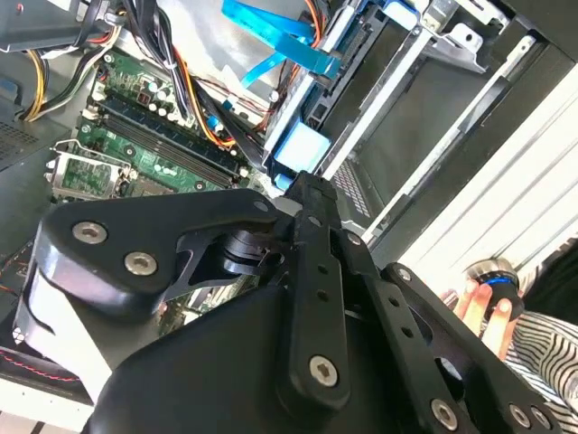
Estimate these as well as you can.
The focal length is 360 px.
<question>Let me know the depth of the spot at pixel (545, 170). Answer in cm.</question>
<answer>38</answer>
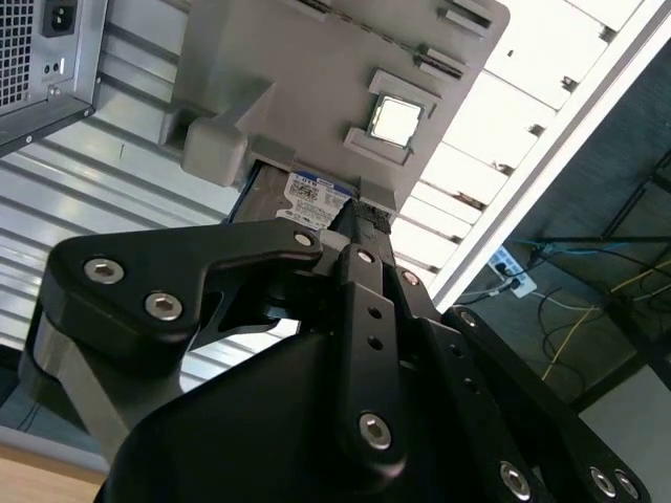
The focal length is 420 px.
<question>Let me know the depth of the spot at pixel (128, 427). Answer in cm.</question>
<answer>6</answer>
